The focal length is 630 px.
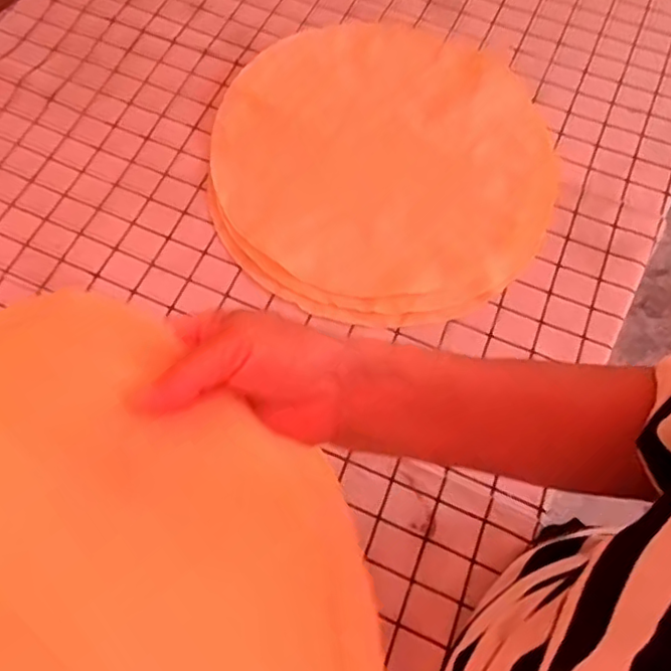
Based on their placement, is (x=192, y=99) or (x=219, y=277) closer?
(x=219, y=277)

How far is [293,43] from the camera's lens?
28.32 inches

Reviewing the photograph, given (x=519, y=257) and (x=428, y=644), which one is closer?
(x=428, y=644)

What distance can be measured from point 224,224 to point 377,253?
15.8 centimetres

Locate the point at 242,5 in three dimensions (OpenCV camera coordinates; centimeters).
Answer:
(-11.3, -40.3, 76.4)

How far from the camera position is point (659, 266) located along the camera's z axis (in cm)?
154.0

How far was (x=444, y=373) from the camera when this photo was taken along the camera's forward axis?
331 millimetres

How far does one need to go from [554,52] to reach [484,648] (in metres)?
0.666

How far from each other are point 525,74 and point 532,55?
1.32 inches

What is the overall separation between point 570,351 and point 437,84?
0.342 m

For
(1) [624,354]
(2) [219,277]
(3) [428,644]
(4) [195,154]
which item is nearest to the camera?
(3) [428,644]

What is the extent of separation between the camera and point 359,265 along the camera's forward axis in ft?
2.032

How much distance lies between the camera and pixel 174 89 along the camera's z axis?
712 mm

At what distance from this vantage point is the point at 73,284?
1.997 ft

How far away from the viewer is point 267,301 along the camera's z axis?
607 millimetres

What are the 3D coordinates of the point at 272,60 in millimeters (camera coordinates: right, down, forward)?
(-71, -309, 704)

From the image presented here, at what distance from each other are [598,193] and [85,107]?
0.570 metres

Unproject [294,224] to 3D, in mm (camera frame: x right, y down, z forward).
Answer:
(-41, -111, 632)

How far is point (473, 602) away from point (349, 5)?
0.679 meters

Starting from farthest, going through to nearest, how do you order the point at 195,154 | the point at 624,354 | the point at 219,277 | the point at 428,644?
the point at 624,354 → the point at 195,154 → the point at 219,277 → the point at 428,644

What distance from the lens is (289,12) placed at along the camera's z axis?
2.503 feet

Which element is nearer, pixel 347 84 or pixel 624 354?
pixel 347 84

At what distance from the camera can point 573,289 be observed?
62.1 centimetres
